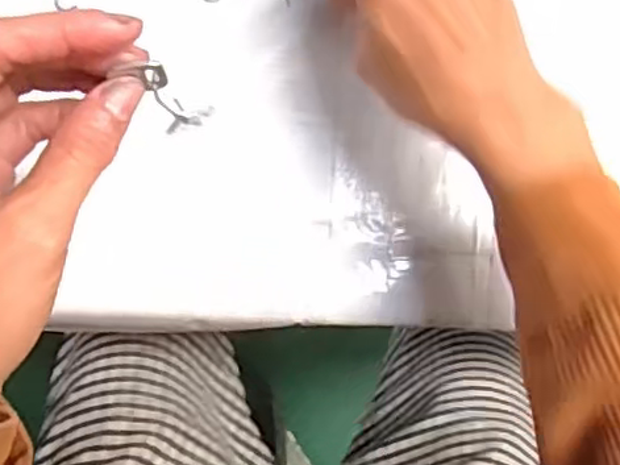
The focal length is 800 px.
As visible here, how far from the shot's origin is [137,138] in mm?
380

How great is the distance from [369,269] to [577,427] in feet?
0.427

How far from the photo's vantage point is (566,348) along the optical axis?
295 millimetres

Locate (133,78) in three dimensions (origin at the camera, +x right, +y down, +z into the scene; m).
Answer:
(-0.055, -0.048, 0.247)

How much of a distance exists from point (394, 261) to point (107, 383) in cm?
21.5

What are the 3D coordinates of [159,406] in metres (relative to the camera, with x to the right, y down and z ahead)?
(-0.093, 0.108, 0.506)

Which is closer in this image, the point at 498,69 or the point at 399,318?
the point at 498,69

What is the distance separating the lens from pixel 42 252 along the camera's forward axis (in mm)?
224

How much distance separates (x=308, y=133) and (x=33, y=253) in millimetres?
199

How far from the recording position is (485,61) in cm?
31.1

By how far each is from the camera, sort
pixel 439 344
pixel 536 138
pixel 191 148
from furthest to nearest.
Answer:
pixel 439 344 → pixel 191 148 → pixel 536 138

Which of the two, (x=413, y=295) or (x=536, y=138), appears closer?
(x=536, y=138)

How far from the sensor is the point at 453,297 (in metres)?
0.402

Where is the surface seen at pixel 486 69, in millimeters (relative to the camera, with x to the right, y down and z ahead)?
(69, -64, 310)

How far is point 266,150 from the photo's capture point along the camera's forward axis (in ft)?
1.295

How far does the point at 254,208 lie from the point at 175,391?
0.593 feet

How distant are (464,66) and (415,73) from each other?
0.063 feet

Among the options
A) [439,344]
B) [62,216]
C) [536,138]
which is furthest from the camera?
[439,344]

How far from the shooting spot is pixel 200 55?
394mm

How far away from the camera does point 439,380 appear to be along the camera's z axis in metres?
0.592

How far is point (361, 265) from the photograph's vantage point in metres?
0.397

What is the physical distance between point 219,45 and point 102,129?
0.168 m

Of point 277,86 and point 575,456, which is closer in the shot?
point 575,456
